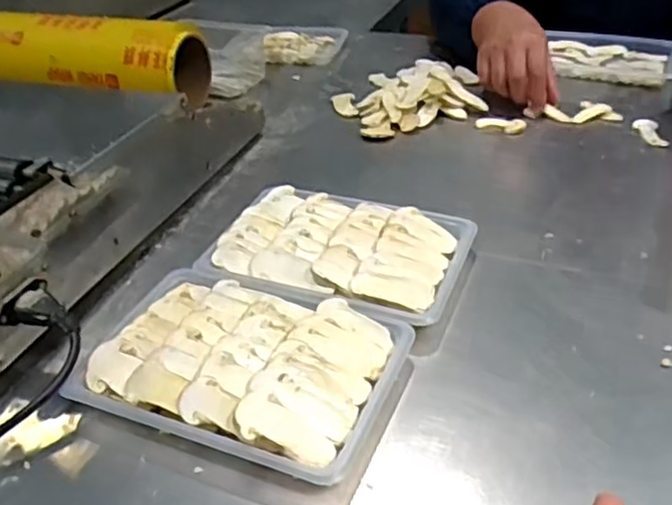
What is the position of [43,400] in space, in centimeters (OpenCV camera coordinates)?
(-19.6, 9.9, 44.7)

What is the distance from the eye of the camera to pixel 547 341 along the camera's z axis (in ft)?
1.612

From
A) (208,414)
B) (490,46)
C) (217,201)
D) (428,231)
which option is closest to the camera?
(208,414)

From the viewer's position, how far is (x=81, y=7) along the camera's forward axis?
112.1cm

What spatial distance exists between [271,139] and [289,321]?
359 mm

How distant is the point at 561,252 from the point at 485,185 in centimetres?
13.3

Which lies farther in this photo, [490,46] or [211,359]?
[490,46]

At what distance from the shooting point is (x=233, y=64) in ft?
3.107

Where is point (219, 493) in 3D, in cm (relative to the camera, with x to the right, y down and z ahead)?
(-7.0, 14.5, 40.1)

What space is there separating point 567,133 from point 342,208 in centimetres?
32.1

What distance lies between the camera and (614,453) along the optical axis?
1.362 feet

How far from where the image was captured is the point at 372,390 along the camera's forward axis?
17.35 inches

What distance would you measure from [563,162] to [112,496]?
55.3 centimetres

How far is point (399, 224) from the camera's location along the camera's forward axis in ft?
1.888

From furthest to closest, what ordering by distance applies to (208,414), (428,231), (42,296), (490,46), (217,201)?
(490,46) → (217,201) → (428,231) → (42,296) → (208,414)

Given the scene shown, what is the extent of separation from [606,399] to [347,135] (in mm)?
449

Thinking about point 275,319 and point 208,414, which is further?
point 275,319

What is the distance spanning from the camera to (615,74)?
0.889 m

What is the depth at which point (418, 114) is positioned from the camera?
0.800 meters

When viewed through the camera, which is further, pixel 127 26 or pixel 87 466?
pixel 127 26

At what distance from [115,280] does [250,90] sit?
1.469ft

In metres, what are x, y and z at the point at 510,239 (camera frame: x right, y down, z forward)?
(0.157, -0.012, 0.599)

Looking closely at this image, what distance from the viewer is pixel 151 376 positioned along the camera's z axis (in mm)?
443
